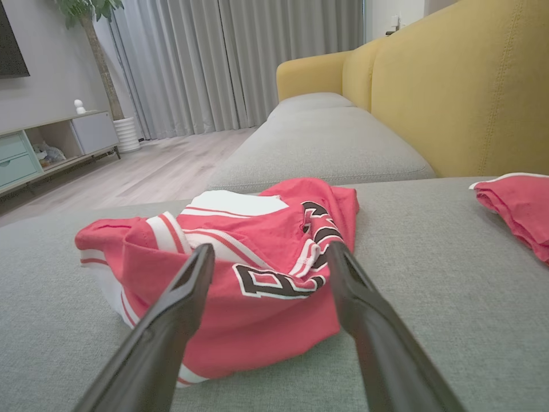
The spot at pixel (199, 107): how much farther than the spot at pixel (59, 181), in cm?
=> 138
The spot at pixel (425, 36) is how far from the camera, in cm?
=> 82
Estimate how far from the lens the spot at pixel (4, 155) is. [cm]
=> 183
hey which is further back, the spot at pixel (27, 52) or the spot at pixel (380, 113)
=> spot at pixel (27, 52)
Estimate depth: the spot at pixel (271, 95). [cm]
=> 367
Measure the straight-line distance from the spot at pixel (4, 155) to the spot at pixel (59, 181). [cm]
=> 61
